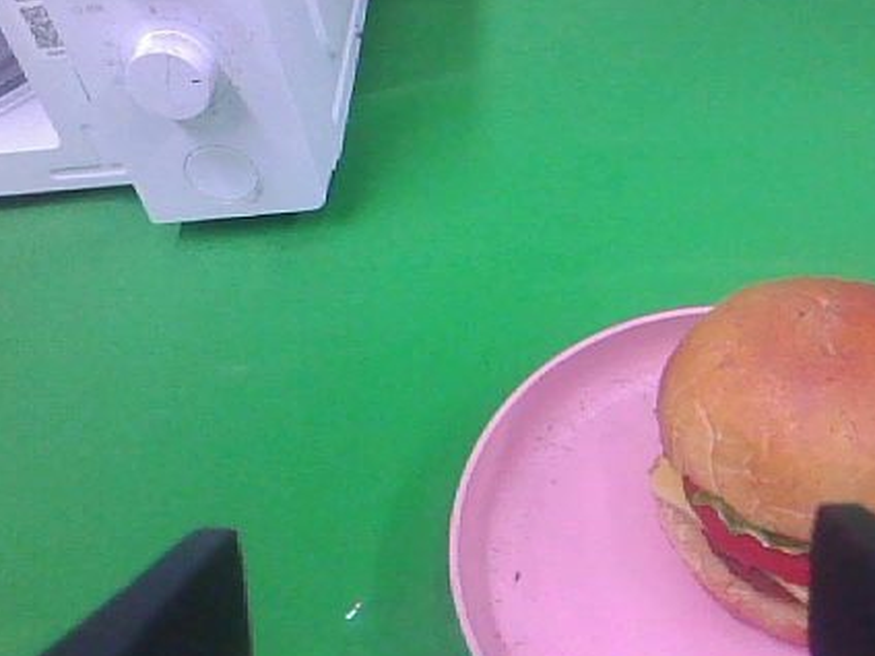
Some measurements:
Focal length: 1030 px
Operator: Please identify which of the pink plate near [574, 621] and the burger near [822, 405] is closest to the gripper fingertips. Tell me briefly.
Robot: That's the burger.
